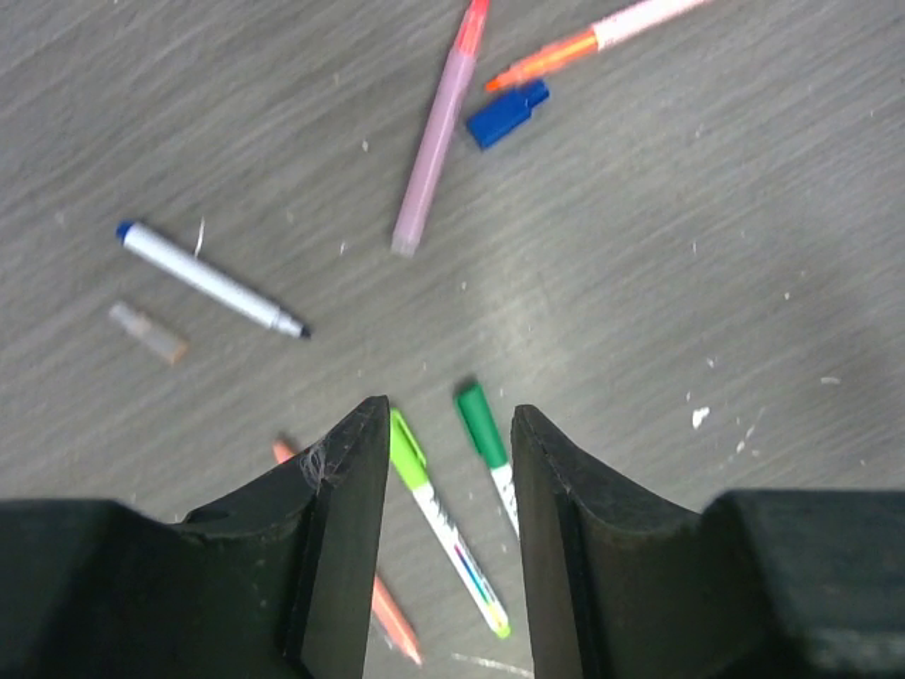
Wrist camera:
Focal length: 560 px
**Question:** To end up at the white pen at (136,236), should the pink pen at (460,62) be nudged left or right?
**Answer:** left

**Question:** From the camera's view, does the green cap at (473,402) sit to the right or to the left of the white pen at (136,236)?
**Answer:** right

**Question:** Would the gripper miss the blue cap at (506,112) by more than 1.7cm if it went straight ahead? Return a boolean.
**Answer:** true

**Question:** Would the gripper's fingertips be past the green cap at (473,402) after a 3.3cm push forward? Return a boolean.
**Answer:** false

**Question:** Which way, up or down in the image, would the green cap at (473,402) have to slide to end up at the pink pen at (460,62)?
**Answer:** up

